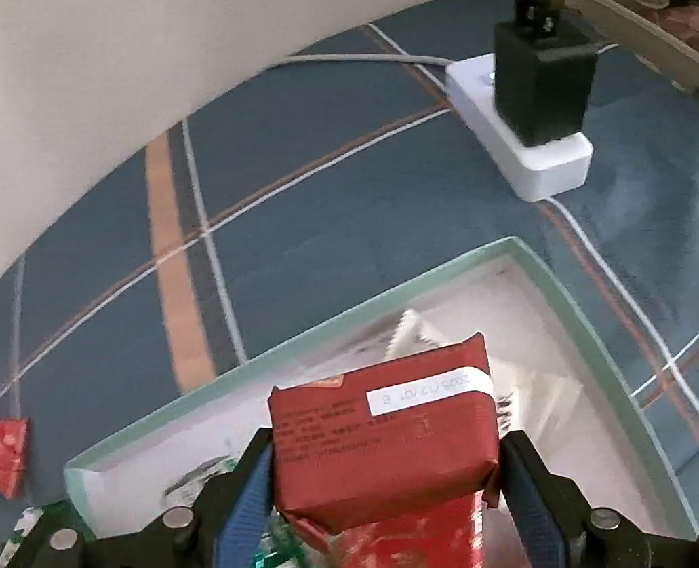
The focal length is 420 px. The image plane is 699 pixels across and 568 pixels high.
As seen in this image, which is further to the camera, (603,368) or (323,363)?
(323,363)

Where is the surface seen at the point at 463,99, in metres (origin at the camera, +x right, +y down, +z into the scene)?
(0.073, -0.125, 0.253)

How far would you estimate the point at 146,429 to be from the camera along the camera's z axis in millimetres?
202

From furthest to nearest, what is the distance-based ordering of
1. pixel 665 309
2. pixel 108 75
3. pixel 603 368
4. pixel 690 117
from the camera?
pixel 108 75 → pixel 690 117 → pixel 665 309 → pixel 603 368

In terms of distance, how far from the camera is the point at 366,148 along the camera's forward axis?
0.908 feet

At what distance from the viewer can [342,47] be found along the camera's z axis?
0.349 m

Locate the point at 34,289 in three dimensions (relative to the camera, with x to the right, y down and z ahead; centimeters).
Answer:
(-31.6, -0.4, 32.9)

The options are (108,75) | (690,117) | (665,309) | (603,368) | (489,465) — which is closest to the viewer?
(489,465)

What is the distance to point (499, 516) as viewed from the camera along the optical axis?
0.491 ft

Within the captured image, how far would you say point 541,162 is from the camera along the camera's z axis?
0.674 feet

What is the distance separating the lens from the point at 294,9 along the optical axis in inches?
12.88

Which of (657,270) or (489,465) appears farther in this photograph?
(657,270)

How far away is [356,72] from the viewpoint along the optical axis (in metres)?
0.326

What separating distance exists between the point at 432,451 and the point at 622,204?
20.2cm

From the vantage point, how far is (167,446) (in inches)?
8.34

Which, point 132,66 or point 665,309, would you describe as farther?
point 132,66

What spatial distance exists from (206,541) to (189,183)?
0.976ft

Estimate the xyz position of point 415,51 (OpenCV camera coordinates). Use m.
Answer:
(0.052, -0.204, 0.320)

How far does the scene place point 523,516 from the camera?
0.083 metres

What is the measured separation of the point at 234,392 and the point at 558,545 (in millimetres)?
173

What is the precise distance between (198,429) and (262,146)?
0.210 meters

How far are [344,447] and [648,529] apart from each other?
0.502ft

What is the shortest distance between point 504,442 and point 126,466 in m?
0.225
